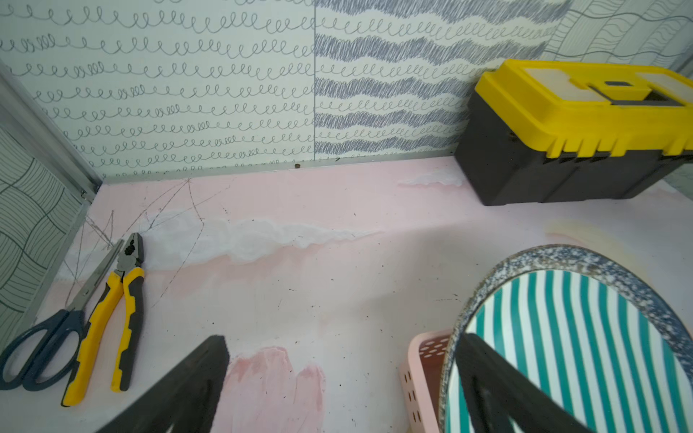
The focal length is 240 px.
> How far above or below the gripper's pointing line does the basket at pixel 422,366 sit in the in-hand camera (millimeters)? Use signs: + is up.
-124
> Tell me the along-axis distance from the gripper's tips to the yellow toolbox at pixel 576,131. Answer in millimeters.
255
> The yellow toolbox relative to the end effector axis, up/down, as seen from the wrist camera (millimeters)? Positive means up.
33
> How much farther forward along the tool axis is the basket at pixel 422,366 than the fingertips (millimeters)?
72
> Estimate how much forward motion is left before the fingertips draw level with the wet speckled plate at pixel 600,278. Answer in millimeters.
120
